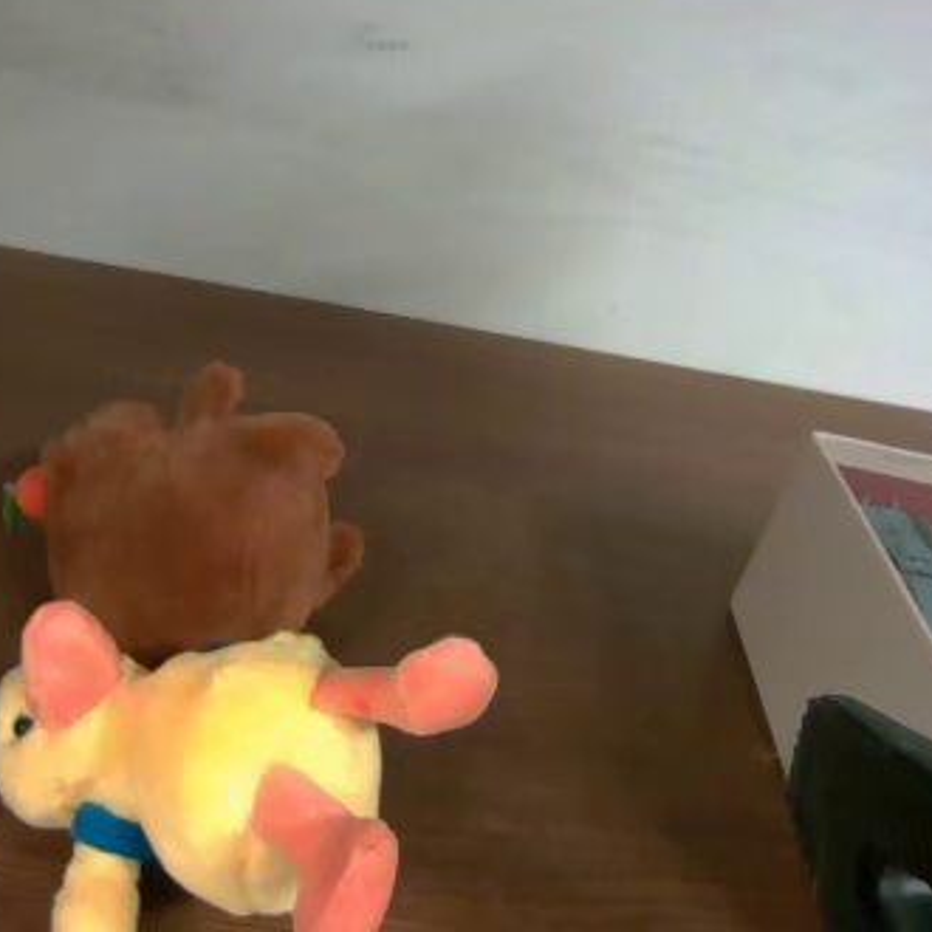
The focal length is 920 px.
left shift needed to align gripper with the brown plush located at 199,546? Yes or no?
yes
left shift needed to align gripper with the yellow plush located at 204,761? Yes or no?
yes
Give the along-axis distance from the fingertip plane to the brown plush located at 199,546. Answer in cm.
Estimated 17.2 cm.
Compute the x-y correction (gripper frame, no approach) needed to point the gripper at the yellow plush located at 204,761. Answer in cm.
You'd move 3.8 cm left and 9.7 cm down.
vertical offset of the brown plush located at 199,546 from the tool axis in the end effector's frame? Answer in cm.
Shift 8.9 cm down.
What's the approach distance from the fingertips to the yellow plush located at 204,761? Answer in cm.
That'd be 9.1 cm.
